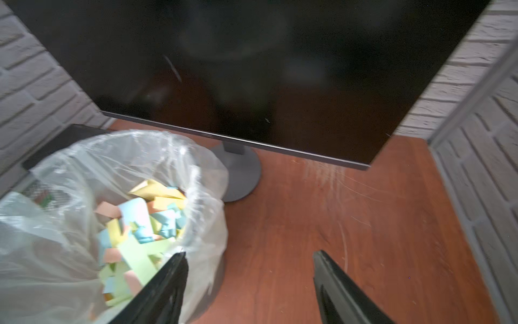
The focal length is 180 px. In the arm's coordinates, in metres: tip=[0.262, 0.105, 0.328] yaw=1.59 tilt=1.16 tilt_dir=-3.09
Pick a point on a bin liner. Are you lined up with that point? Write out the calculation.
Bin liner: at (51, 286)
Going straight down, the gripper lands at: (263, 307)
Error right in the image ≈ -0.259 m
Error up in the image ≈ 0.009 m
Image right, in the arm's axes = (cos(yaw), sin(yaw)) = (cos(1.59), sin(1.59)) = (-0.019, 1.000)
Image up, in the arm's axes = (-sin(yaw), cos(yaw)) = (-1.000, -0.019)
Move = error right × image right + error up × image up = -0.259 × (-0.019, 1.000) + 0.009 × (-1.000, -0.019) = (-0.004, -0.259) m
New position = tip + move = (0.262, 0.105) + (-0.004, -0.259) = (0.258, -0.154) m
Length of the move = √((-0.004)² + (-0.259)²) = 0.259 m
Lined up (within 0.02 m)? 0.259 ≥ 0.02, so no
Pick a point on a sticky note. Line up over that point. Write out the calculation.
Sticky note: at (135, 257)
Going straight down, the gripper lands at: (263, 307)
Error right in the image ≈ -0.180 m
Error up in the image ≈ 0.045 m
Image right, in the arm's axes = (cos(yaw), sin(yaw)) = (cos(1.59), sin(1.59)) = (-0.019, 1.000)
Image up, in the arm's axes = (-sin(yaw), cos(yaw)) = (-1.000, -0.019)
Move = error right × image right + error up × image up = -0.180 × (-0.019, 1.000) + 0.045 × (-1.000, -0.019) = (-0.042, -0.181) m
New position = tip + move = (0.262, 0.105) + (-0.042, -0.181) = (0.220, -0.076) m
Length of the move = √((-0.042)² + (-0.181)²) = 0.186 m
Lined up before moving (within 0.02 m)? 0.186 ≥ 0.02, so no
